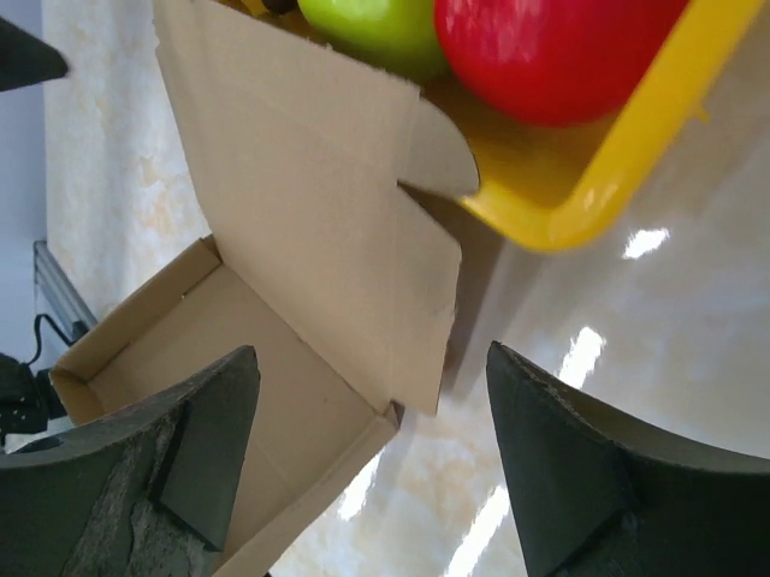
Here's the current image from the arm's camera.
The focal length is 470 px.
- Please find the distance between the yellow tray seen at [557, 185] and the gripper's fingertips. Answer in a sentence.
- The gap is 3.1 inches.
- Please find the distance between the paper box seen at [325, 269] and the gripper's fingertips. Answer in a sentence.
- The gap is 3.8 inches.
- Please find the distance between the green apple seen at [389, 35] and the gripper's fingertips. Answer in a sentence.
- The gap is 4.4 inches.
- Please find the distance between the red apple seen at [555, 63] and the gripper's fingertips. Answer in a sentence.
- The gap is 3.8 inches.
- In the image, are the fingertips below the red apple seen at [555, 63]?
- Yes.
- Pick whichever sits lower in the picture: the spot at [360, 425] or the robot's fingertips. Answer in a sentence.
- The spot at [360, 425] is lower in the picture.
